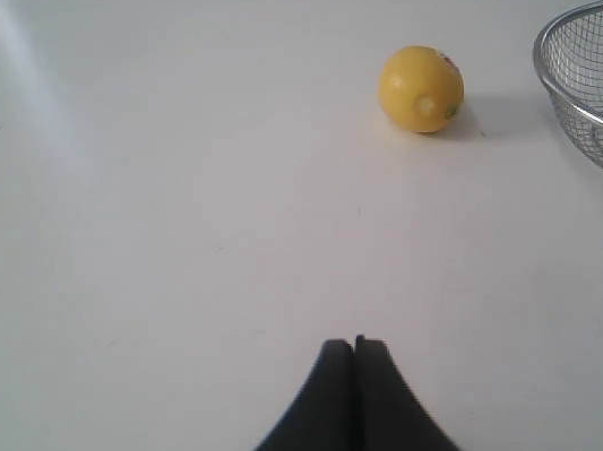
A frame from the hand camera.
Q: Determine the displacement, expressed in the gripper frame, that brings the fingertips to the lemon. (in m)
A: 0.047 m right; 0.032 m up; 0.271 m forward.
